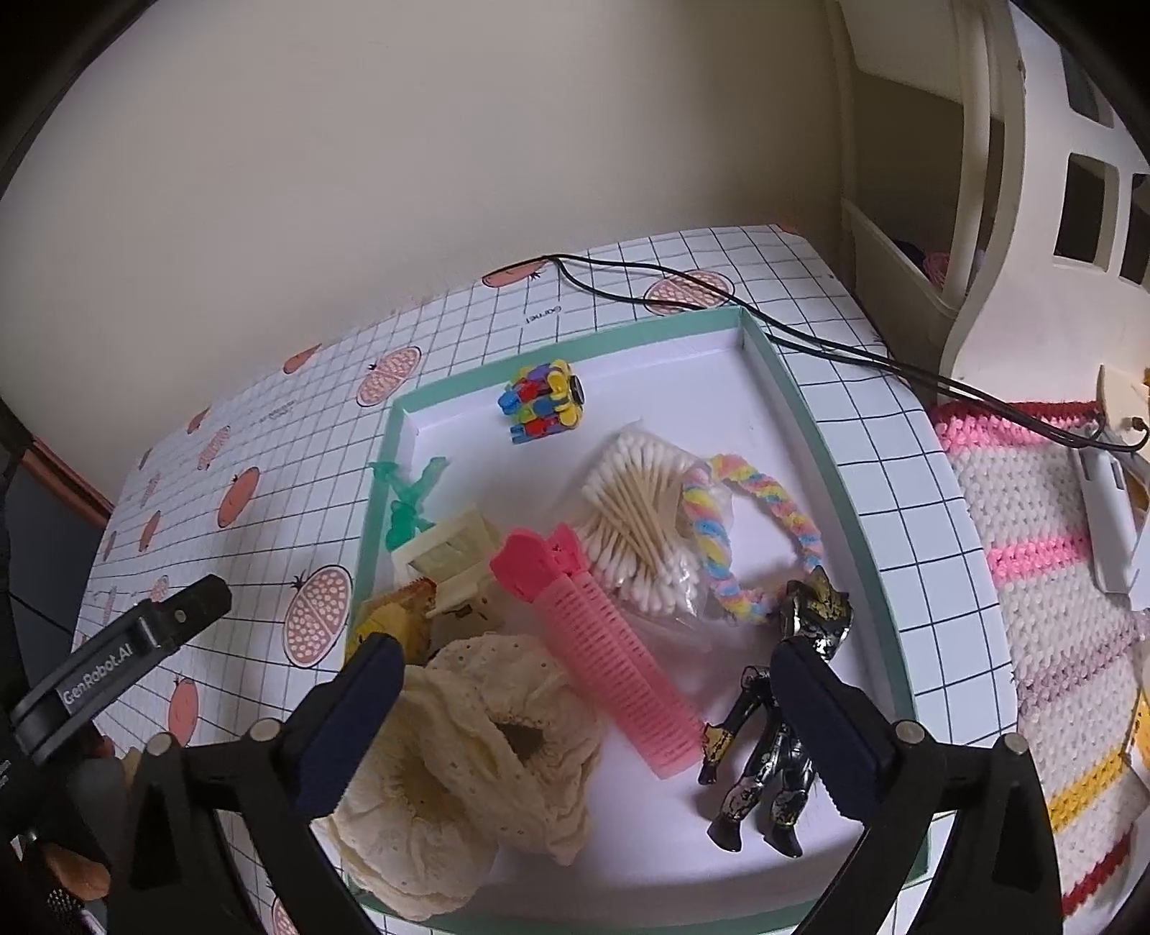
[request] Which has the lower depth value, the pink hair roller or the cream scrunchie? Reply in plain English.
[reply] The cream scrunchie is nearer.
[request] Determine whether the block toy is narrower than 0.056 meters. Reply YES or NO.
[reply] YES
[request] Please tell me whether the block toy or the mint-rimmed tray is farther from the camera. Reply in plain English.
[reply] I'd go with the block toy.
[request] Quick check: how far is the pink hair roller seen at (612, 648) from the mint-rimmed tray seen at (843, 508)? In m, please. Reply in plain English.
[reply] Best guess: 0.112 meters.
